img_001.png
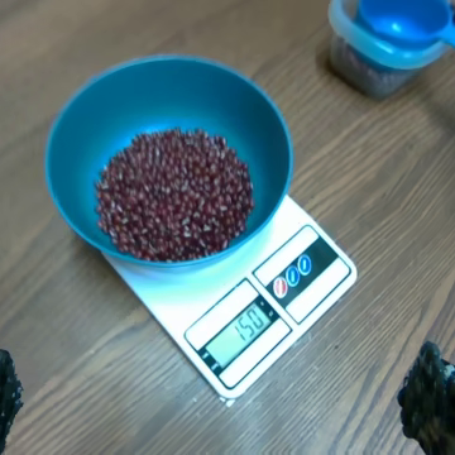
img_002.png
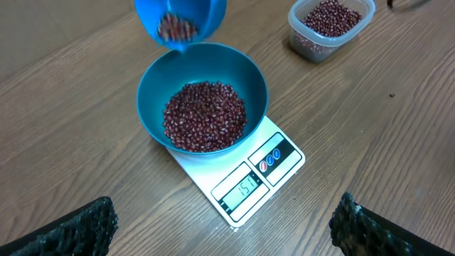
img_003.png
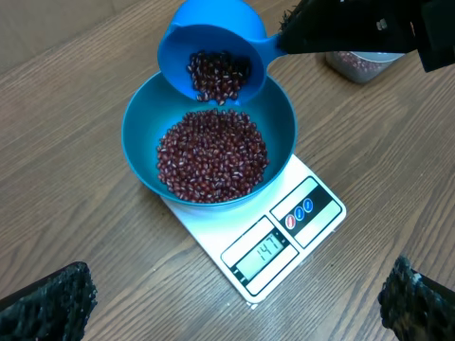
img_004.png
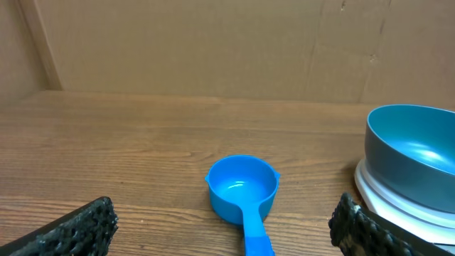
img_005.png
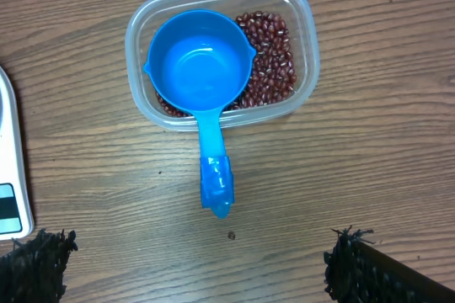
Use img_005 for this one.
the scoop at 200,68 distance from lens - 26.8 cm.
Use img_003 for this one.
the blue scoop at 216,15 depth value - 20.7 cm.
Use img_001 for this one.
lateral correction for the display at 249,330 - Right.
